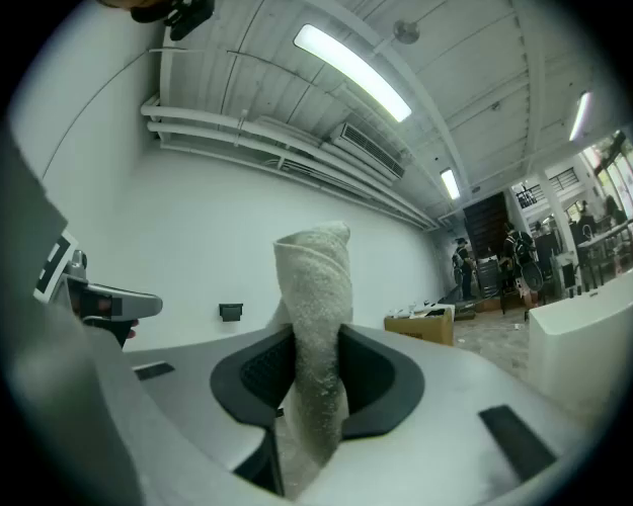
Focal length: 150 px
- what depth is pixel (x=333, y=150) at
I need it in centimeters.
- 160.0 centimeters
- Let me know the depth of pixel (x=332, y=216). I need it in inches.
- 85.9 inches
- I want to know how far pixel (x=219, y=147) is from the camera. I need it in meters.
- 1.484 meters
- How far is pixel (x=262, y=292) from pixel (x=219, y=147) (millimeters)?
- 1849 millimeters
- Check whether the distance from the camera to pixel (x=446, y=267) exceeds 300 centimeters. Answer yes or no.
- yes
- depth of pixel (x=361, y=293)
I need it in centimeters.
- 202.7 centimeters
